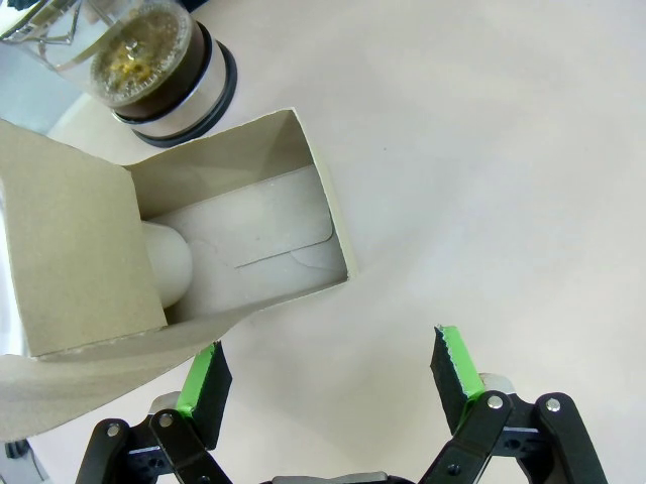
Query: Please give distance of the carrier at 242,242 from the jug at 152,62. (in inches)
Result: Estimated: 5.4 inches.
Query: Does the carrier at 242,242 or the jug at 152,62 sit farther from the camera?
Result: The carrier is more distant.
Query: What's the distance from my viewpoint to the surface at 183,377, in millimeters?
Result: The surface at 183,377 sits about 253 millimeters away.
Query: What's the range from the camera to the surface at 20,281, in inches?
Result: Approximately 3.4 inches.
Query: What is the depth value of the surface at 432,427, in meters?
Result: The camera is 0.224 meters from the surface at 432,427.
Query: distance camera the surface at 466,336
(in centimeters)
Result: The camera is 22.6 centimeters from the surface at 466,336.
